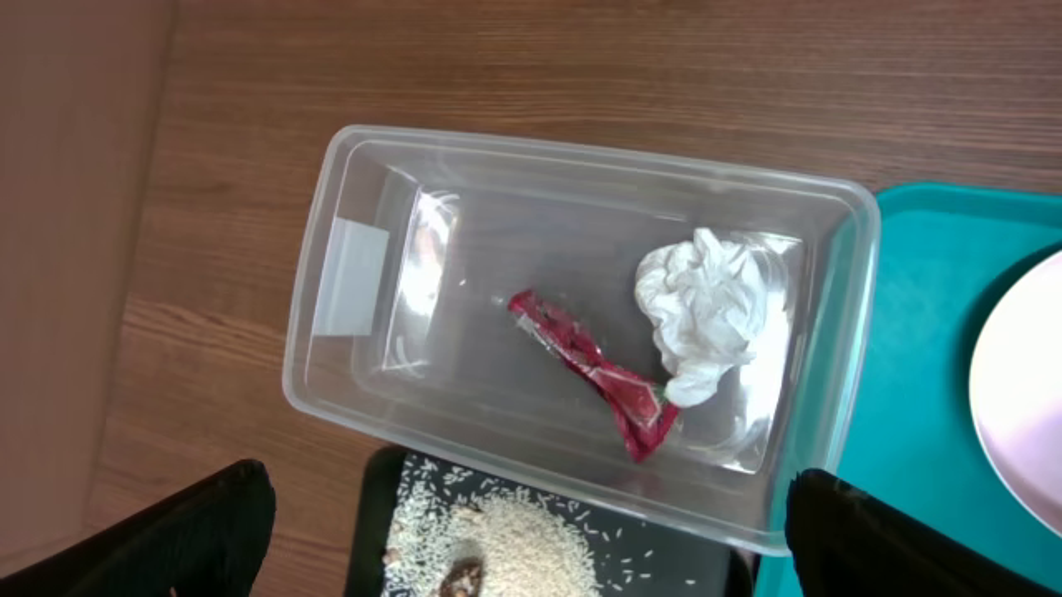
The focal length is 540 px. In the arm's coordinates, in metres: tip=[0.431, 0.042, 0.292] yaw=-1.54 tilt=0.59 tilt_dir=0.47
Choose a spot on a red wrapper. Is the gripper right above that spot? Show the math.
Red wrapper: at (633, 395)
Where the gripper would land: (643, 380)
Error right in the picture ≈ -0.006 m
Error up in the picture ≈ -0.010 m
Picture right, in the arm's axes = (cos(yaw), sin(yaw)) = (cos(-1.54), sin(-1.54)) = (0.031, -1.000)
Picture up, in the arm's axes = (-sin(yaw), cos(yaw)) = (1.000, 0.031)
Move = error right × picture right + error up × picture up = -0.006 × (0.031, -1.000) + (-0.010) × (1.000, 0.031) = (-0.010, 0.006) m
New position = tip + move = (0.431, 0.042) + (-0.010, 0.006) = (0.421, 0.048) m
Distance to move = √((-0.010)² + 0.006²) = 0.012 m
Lined up (within 0.02 m)? 0.012 < 0.02, so yes
